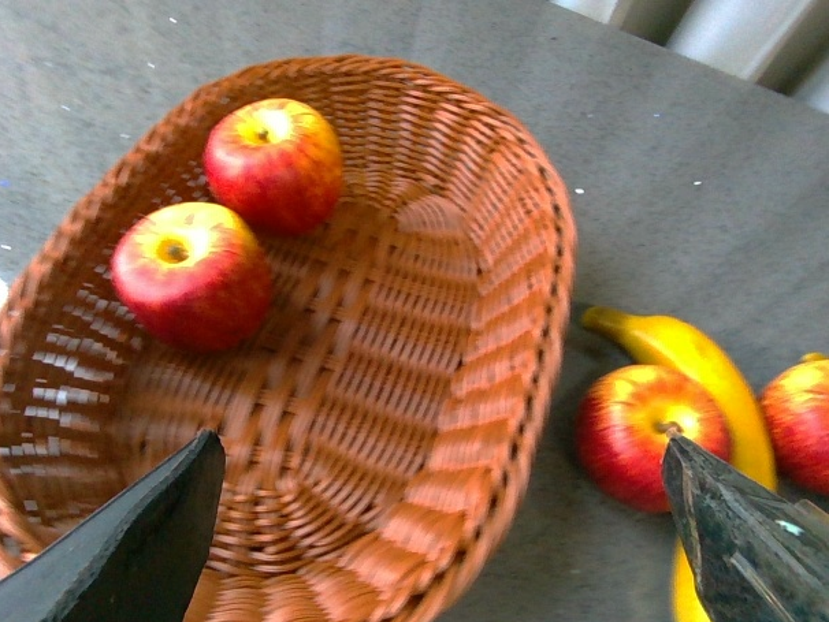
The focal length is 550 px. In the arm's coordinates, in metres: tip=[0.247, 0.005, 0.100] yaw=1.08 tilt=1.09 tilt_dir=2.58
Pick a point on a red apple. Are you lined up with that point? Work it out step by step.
Red apple: pixel (189, 267)
Where the gripper would land if lowered straight down: (350, 575)
Offset right in the image ~ -0.082 m
Offset up in the image ~ 0.118 m
Image right, in the arm's axes = (cos(yaw), sin(yaw)) = (cos(1.08), sin(1.08)) = (0.471, 0.882)
Image up, in the arm's axes = (-sin(yaw), cos(yaw)) = (-0.882, 0.471)
Move = offset right * image right + offset up * image up = -0.082 * (0.471, 0.882) + 0.118 * (-0.882, 0.471) = (-0.143, -0.017) m
Target = tip + move = (0.247, 0.005) + (-0.143, -0.017) = (0.104, -0.012) m
Length of the move = sqrt((-0.143)**2 + (-0.017)**2) = 0.144 m
Lined up (within 0.02 m)? 0.144 >= 0.02, so no
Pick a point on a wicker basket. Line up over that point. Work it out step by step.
Wicker basket: pixel (378, 416)
Where the gripper would land if lowered straight down: (350, 575)
Offset right in the image ~ 0.012 m
Offset up in the image ~ 0.079 m
Image right, in the arm's axes = (cos(yaw), sin(yaw)) = (cos(1.08), sin(1.08)) = (0.471, 0.882)
Image up, in the arm's axes = (-sin(yaw), cos(yaw)) = (-0.882, 0.471)
Move = offset right * image right + offset up * image up = 0.012 * (0.471, 0.882) + 0.079 * (-0.882, 0.471) = (-0.064, 0.048) m
Target = tip + move = (0.247, 0.005) + (-0.064, 0.048) = (0.183, 0.053) m
Length of the move = sqrt((-0.064)**2 + 0.048**2) = 0.080 m
Lined up before moving (within 0.02 m)? 0.080 >= 0.02, so no
